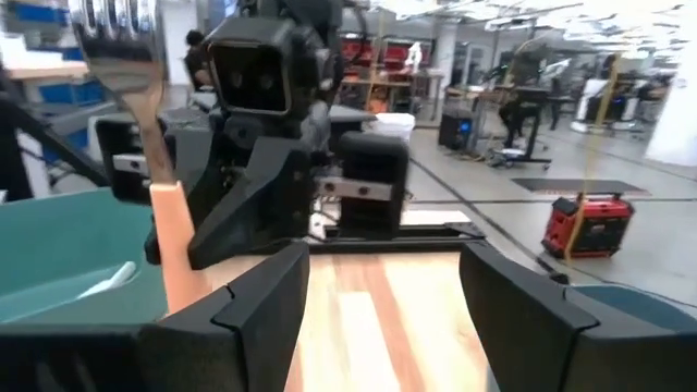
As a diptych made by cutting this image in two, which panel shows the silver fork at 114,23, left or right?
Left.
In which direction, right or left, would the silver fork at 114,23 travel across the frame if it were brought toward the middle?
Right.
